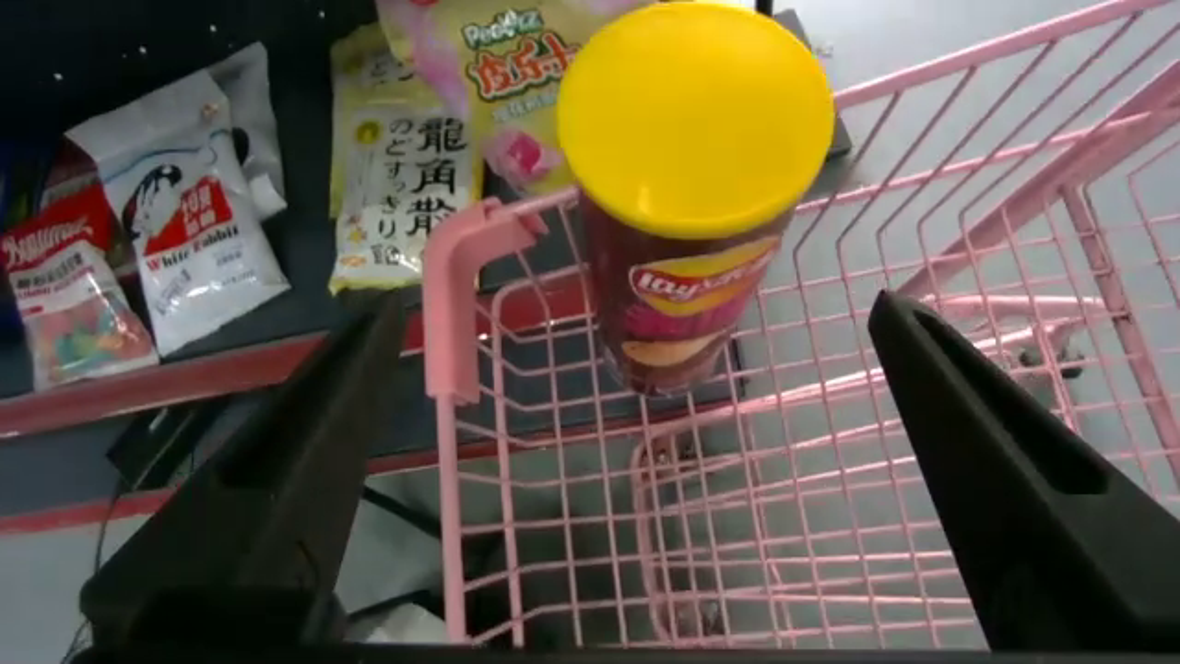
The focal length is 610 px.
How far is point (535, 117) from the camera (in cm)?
40.4
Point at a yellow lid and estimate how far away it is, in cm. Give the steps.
Position in the image: (694, 98)
Edges: (557, 120), (834, 120)
Span in pixels = 834 − 557 = 277 px
Actual span ≈ 6.7 cm
Depth = focal length × actual span / span in pixels = 610 × 6.7 / 277 = 14.8 cm
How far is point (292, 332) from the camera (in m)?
0.51
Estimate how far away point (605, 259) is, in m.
0.19
